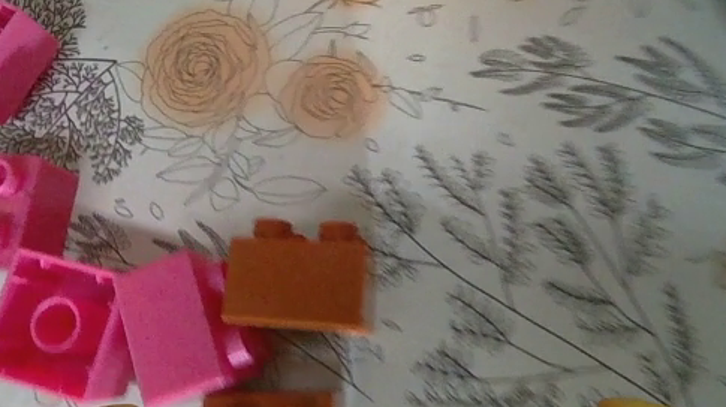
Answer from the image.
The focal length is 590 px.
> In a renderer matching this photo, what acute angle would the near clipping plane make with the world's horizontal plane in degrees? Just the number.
15
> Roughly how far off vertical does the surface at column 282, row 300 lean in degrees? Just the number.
88
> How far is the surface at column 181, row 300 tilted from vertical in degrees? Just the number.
88
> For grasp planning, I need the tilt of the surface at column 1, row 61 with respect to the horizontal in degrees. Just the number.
90
